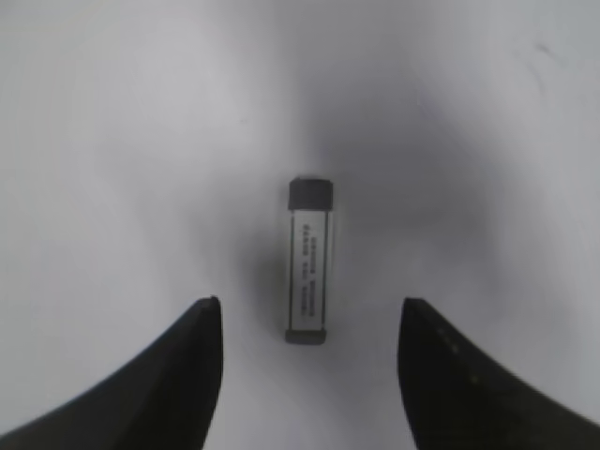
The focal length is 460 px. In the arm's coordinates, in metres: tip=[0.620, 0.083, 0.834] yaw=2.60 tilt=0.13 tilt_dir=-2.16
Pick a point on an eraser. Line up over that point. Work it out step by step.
Eraser: pixel (311, 258)
Where the gripper would land: (307, 277)
Offset right in the image ~ 0.002 m
Offset up in the image ~ 0.007 m
Image right, in the arm's axes = (cos(yaw), sin(yaw)) = (cos(2.60), sin(2.60)) = (-0.857, 0.516)
Image up, in the arm's axes = (-sin(yaw), cos(yaw)) = (-0.516, -0.857)
Move = offset right * image right + offset up * image up = 0.002 * (-0.857, 0.516) + 0.007 * (-0.516, -0.857) = (-0.005, -0.005) m
New position = tip + move = (0.620, 0.083) + (-0.005, -0.005) = (0.615, 0.078) m
Length of the move = sqrt((-0.005)**2 + (-0.005)**2) = 0.007 m
Lined up before moving (within 0.02 m)? 0.007 < 0.02, so yes
